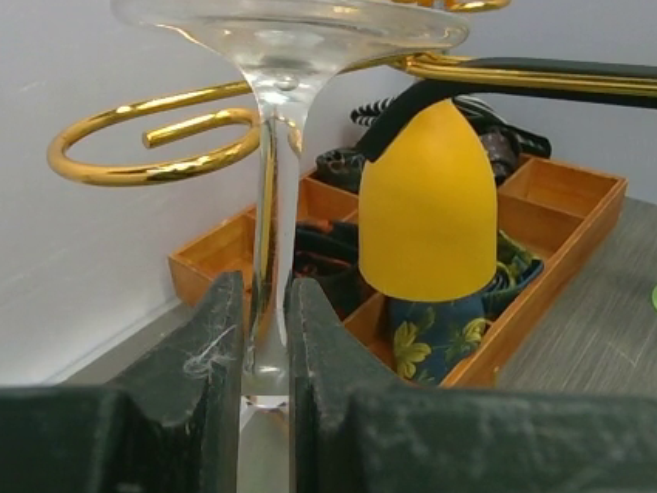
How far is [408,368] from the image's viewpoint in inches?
16.91

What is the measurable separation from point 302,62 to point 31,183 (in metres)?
0.353

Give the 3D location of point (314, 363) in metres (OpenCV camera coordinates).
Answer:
(-0.002, 0.017, 0.091)

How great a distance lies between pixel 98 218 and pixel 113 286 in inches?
2.59

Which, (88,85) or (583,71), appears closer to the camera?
(583,71)

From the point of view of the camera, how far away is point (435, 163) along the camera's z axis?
0.319 meters

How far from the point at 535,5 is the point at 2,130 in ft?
1.861

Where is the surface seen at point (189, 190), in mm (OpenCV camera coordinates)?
(-125, -50, 532)

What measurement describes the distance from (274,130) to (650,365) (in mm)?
427

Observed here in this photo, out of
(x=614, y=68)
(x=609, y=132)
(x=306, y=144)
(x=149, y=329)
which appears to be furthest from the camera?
(x=609, y=132)

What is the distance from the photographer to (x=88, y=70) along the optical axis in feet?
1.369

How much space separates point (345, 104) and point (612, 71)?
1.664 feet

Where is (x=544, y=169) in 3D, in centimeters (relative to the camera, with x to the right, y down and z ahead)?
(21.5, -7.8, 62.4)

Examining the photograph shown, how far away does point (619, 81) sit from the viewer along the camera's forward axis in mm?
177

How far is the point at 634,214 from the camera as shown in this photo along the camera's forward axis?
628mm

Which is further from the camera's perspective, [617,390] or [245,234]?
[245,234]

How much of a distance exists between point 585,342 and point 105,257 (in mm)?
381

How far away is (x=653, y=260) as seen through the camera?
563 millimetres

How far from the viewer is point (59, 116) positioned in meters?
0.411

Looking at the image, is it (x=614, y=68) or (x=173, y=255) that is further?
(x=173, y=255)

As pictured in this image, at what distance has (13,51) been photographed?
1.215 ft

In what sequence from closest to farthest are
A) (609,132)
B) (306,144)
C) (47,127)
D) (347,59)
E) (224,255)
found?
(347,59), (47,127), (224,255), (306,144), (609,132)

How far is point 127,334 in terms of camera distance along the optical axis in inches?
19.66
